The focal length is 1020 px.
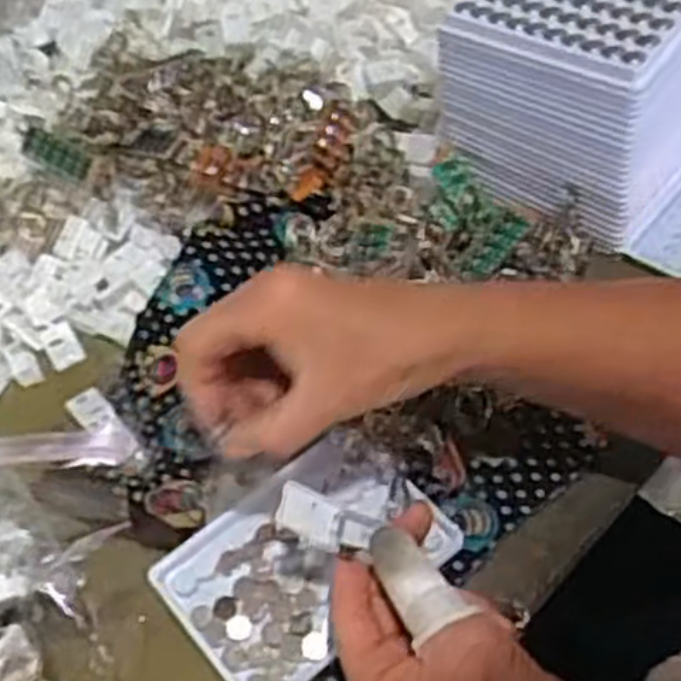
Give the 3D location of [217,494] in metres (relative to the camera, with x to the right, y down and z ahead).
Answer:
(-0.064, 0.080, 0.530)

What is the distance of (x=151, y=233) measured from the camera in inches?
25.26

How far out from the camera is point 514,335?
0.429 m

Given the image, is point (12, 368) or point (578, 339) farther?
point (12, 368)

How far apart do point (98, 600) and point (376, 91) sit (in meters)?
0.361

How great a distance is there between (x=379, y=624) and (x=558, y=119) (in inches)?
11.81

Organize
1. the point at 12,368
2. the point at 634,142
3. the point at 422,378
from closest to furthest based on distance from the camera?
the point at 422,378 → the point at 634,142 → the point at 12,368

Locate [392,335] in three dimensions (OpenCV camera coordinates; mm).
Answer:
(21, -2, 417)

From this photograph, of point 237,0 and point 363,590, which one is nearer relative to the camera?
point 363,590

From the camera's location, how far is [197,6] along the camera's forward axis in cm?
72.8

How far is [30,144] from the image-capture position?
661mm

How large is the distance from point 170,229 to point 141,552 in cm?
21.4

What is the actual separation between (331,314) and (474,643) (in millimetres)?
142

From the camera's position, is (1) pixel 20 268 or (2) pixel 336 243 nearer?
(2) pixel 336 243

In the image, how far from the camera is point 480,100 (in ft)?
1.952

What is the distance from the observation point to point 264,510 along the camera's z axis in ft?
1.699

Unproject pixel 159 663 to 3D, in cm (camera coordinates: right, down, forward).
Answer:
(-8.6, 15.4, 48.8)

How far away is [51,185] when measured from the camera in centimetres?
65.3

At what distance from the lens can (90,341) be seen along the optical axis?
62.6 cm

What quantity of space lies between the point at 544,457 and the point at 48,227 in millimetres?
343

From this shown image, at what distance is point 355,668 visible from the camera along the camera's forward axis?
413mm

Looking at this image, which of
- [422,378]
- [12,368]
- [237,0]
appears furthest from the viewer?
[237,0]

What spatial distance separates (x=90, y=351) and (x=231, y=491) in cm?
15.2
